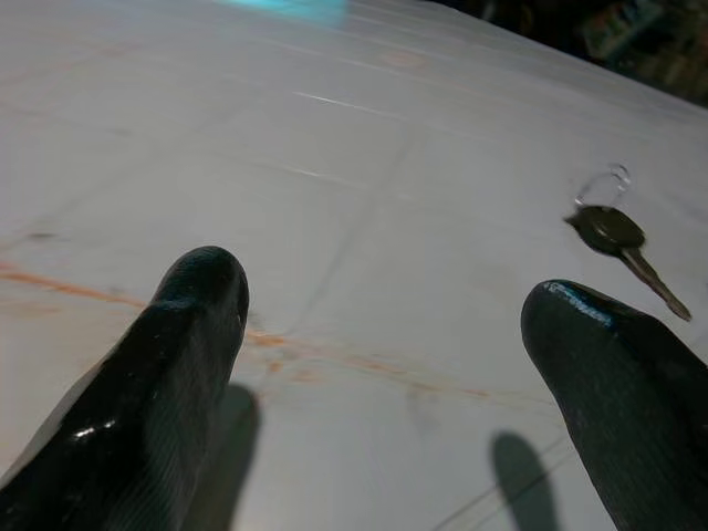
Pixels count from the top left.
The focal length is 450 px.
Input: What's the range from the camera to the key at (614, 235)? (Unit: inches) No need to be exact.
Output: Depth: 9 inches.
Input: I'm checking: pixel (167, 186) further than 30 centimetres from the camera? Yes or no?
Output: no
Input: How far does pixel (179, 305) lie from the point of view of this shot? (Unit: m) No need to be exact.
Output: Maybe 0.07 metres.
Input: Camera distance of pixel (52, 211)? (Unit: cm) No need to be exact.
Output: Roughly 18 centimetres.
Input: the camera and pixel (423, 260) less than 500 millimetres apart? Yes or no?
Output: yes
